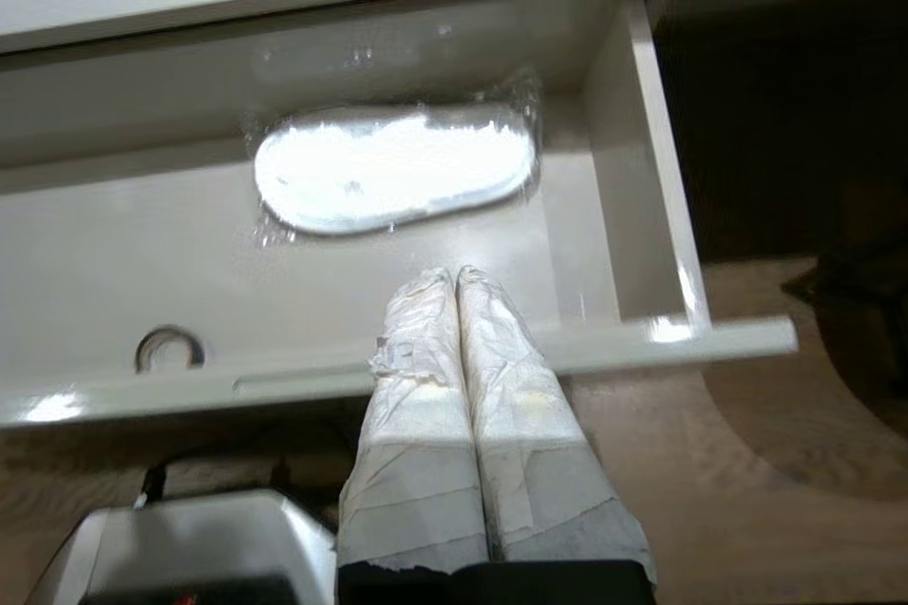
> What's the real length of the plastic wrap at <364, 165>, longest dimension (m)? No need to be exact. Reply in plain English.
Along its longest axis, the plastic wrap at <364, 165> measures 0.28 meters.
> Determine the physical width of the plastic wrap at <364, 165>. (in m) No need to be exact. Reply in plain English.
The plastic wrap at <364, 165> is approximately 0.12 meters in width.
